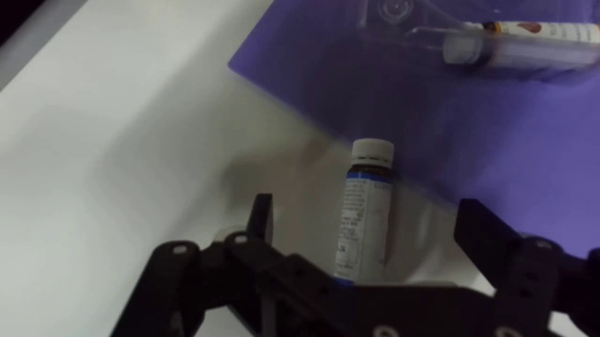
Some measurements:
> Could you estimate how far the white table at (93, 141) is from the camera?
201 millimeters
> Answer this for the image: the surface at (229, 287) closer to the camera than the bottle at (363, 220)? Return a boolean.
true
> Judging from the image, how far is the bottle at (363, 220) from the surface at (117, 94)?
161 millimeters
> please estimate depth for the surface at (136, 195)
194 millimeters
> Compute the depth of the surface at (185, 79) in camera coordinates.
207 millimeters
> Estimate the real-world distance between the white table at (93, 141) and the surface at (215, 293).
140 millimeters
